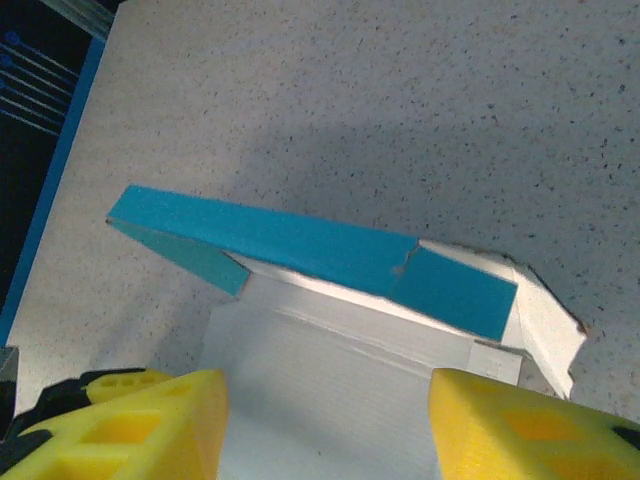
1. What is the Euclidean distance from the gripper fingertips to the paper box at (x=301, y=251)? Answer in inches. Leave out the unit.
2.7
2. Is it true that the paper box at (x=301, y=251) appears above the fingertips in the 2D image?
yes
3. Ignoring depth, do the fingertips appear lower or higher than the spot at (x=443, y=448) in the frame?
higher
